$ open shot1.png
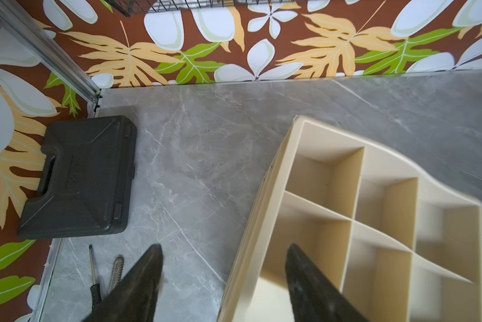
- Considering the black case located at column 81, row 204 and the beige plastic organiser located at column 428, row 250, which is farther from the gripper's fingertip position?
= black case
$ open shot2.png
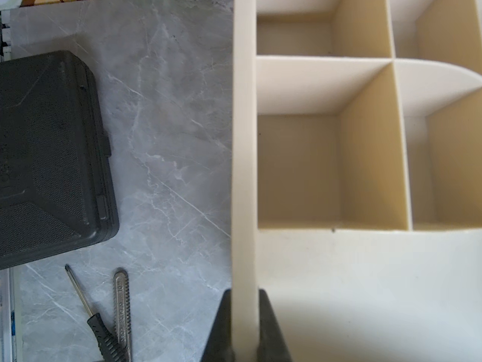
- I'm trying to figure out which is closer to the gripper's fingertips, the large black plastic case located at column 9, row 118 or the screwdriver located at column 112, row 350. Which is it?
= screwdriver
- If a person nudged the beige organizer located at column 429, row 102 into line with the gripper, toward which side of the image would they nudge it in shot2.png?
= left
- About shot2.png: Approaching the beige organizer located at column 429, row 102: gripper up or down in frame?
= up
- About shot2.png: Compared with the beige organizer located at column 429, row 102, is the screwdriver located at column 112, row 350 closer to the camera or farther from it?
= farther
